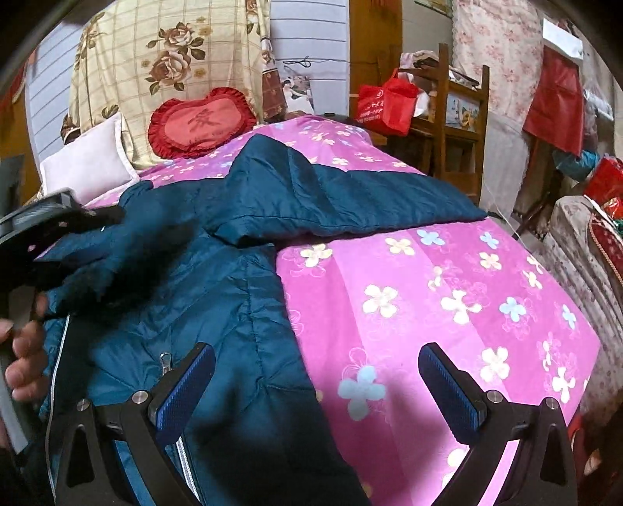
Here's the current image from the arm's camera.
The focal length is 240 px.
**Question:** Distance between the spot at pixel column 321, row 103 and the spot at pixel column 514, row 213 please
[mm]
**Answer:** About 1462 millimetres.

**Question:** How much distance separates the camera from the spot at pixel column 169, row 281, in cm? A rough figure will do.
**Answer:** About 22 centimetres.

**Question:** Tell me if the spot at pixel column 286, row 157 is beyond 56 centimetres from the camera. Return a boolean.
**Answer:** False

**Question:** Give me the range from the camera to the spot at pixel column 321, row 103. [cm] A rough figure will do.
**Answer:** About 100 centimetres.

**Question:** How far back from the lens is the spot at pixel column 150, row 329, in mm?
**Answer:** About 171 millimetres.

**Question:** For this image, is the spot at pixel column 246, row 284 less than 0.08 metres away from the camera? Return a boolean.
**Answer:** False

